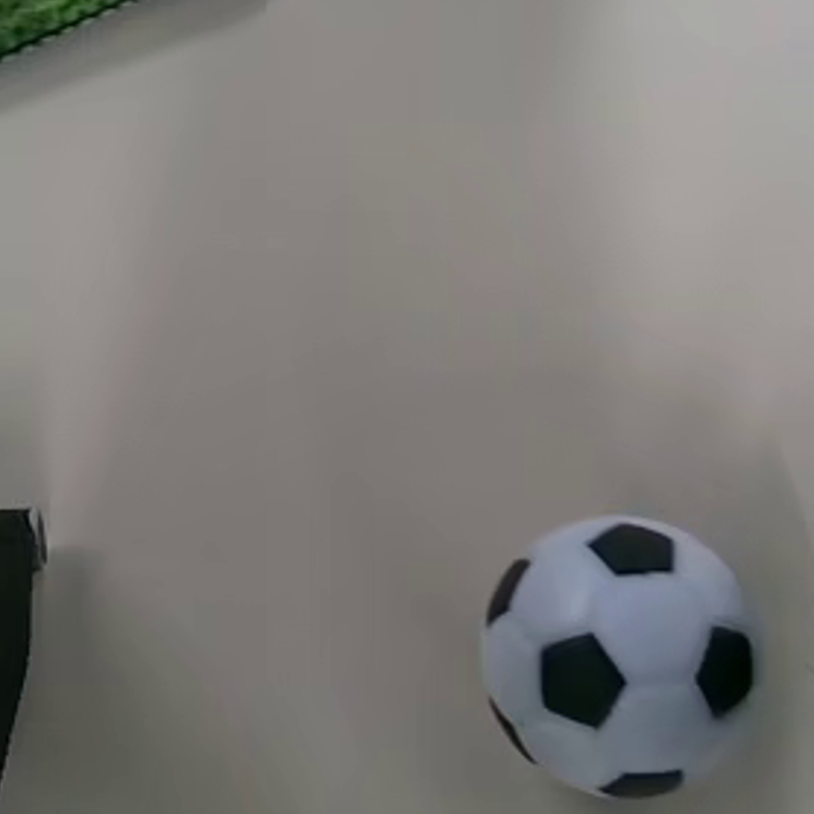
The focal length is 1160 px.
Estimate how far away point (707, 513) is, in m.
0.11
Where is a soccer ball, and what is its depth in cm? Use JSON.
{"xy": [619, 625], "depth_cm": 9.5}
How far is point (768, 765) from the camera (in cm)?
9.9
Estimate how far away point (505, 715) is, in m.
0.10
